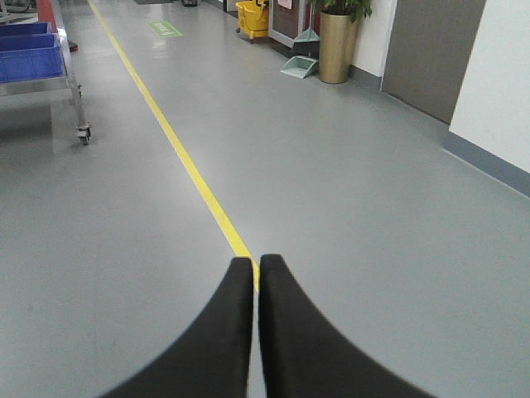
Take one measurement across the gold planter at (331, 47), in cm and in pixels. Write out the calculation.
True size ~ 26.4 cm
Opposite edges: (320, 47), (353, 49)
Size in the image = sqrt((353 - 320)**2 + (49 - 47)**2) = 33 px
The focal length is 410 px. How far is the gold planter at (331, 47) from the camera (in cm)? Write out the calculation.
Depth = focal length * true size / size in the image = 410 * 26.4 / 33 = 328.0 cm
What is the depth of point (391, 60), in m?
2.98
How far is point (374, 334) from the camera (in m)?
1.30
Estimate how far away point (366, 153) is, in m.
2.32
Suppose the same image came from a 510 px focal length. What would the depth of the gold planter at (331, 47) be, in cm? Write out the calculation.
Depth = focal length * true size / size in the image = 510 * 26.4 / 33 = 408.0 cm
